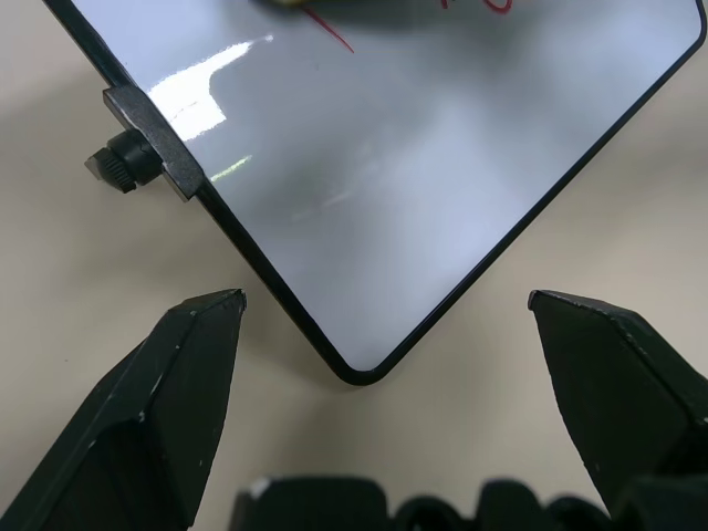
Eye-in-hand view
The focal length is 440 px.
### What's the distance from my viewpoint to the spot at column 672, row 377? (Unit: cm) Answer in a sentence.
From where the picture was taken, the spot at column 672, row 377 is about 6.4 centimeters away.

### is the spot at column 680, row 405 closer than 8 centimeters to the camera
yes

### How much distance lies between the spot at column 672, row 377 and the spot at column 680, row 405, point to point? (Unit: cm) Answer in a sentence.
The distance from the spot at column 672, row 377 to the spot at column 680, row 405 is 0.5 centimeters.

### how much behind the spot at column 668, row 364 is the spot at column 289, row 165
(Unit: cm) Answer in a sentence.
In this image, the spot at column 289, row 165 is behind the spot at column 668, row 364 by roughly 5.2 centimeters.

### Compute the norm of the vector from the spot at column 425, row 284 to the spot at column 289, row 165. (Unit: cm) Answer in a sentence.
The spot at column 425, row 284 and the spot at column 289, row 165 are 5.4 centimeters apart.

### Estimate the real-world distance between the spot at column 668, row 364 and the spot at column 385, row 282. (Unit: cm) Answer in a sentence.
The spot at column 385, row 282 lies at a distance from the spot at column 668, row 364 of about 7.5 centimeters.

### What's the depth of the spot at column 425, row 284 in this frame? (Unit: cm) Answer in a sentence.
The image puts the spot at column 425, row 284 at a depth of 13.5 centimeters.

